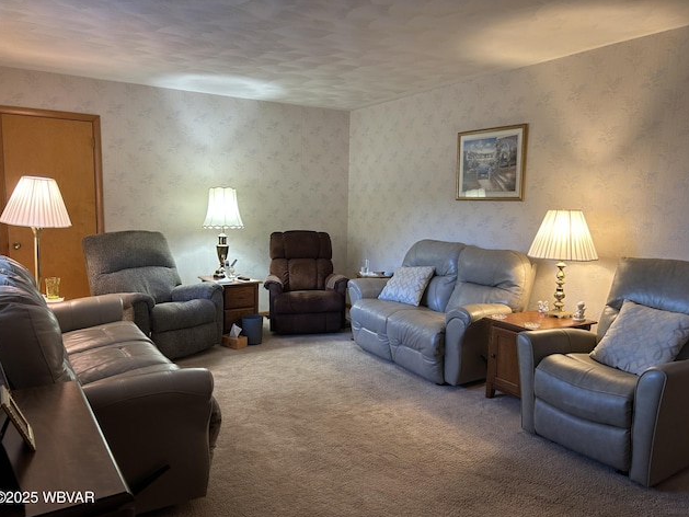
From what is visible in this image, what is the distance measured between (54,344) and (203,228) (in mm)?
3731

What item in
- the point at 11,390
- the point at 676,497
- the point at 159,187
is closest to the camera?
the point at 11,390

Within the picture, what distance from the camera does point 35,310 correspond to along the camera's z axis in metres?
1.83

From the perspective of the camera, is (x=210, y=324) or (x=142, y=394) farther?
(x=210, y=324)

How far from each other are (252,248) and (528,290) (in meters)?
3.17

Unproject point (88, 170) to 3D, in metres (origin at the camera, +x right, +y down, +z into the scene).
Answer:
(-2.45, -0.84, 4.83)

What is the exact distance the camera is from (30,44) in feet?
12.0

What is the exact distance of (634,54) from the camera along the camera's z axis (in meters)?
3.37

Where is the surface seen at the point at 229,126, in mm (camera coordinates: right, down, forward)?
(-1259, -1444, 5534)

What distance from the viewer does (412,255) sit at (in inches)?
193

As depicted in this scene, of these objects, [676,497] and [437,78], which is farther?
[437,78]

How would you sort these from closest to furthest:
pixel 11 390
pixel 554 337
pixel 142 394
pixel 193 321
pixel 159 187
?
1. pixel 11 390
2. pixel 142 394
3. pixel 554 337
4. pixel 193 321
5. pixel 159 187

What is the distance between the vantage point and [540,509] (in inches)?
89.2

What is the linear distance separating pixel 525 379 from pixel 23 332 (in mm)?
2517

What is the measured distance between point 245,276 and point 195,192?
1050 millimetres

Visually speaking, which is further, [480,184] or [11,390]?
[480,184]

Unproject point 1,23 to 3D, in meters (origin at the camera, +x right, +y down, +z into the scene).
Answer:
(-2.17, -1.49, 3.20)

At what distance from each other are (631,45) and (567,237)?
1.34m

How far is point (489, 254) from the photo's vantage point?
415cm

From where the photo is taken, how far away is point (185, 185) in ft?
17.5

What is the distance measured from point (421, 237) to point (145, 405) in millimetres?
3710

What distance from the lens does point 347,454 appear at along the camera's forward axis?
9.02ft

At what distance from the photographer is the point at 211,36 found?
338cm
